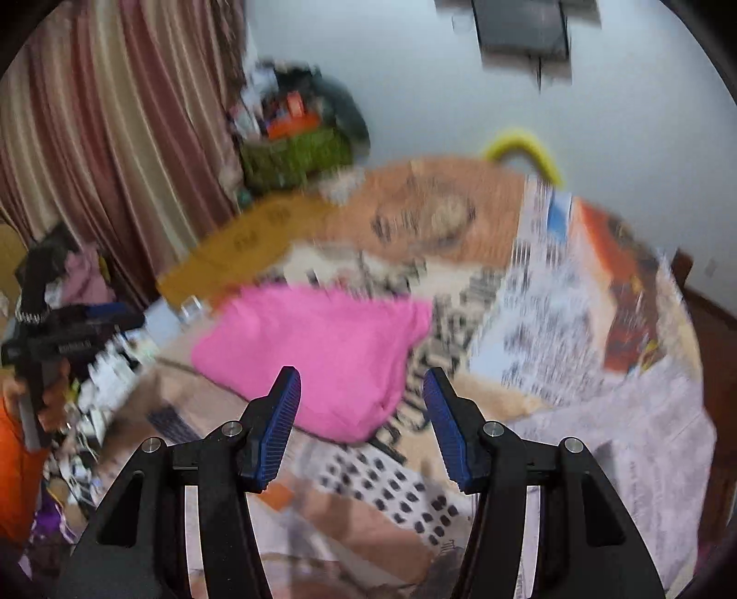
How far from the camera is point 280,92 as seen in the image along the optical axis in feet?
4.081

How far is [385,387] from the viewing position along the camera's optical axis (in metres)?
0.242

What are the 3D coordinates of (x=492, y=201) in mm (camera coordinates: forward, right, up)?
(543, 292, 229)

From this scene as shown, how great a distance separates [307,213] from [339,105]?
974 millimetres

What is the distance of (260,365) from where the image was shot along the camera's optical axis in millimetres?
282

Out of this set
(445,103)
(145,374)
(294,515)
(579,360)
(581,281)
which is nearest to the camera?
(294,515)

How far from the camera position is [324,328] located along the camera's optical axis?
305mm

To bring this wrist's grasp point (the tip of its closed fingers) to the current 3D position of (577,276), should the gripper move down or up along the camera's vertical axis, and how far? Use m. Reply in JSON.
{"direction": "up", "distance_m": 0.077}

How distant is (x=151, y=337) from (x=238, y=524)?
33.41 inches

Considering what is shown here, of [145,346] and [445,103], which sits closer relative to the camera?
[145,346]

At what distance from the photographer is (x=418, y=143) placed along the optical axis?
135.3 cm

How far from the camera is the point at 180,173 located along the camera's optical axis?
126.1 centimetres

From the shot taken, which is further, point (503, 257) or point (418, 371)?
point (503, 257)

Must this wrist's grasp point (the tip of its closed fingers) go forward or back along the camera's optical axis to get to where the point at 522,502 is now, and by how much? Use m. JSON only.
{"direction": "back", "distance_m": 0.084}

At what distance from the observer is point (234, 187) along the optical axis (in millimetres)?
1567

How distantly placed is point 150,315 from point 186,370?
23.24 inches

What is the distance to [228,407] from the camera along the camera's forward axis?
283 mm

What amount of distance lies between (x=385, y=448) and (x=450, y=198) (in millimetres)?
524

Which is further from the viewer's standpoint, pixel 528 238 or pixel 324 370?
pixel 528 238

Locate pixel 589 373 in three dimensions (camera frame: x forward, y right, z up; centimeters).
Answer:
(21.4, 23.5, -6.9)

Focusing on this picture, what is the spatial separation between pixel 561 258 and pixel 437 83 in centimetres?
123.0

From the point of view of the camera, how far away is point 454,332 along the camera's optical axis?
0.284m

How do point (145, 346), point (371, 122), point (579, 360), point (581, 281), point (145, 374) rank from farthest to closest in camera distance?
point (371, 122) > point (145, 346) > point (145, 374) > point (581, 281) > point (579, 360)

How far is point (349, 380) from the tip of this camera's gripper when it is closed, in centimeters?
11.9

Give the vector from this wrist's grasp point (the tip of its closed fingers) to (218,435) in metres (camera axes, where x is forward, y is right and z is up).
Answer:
(-0.059, -0.042, -0.001)

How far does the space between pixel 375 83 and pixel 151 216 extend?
1.420m

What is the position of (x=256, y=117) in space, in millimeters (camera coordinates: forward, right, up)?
(1413, -641, 1183)
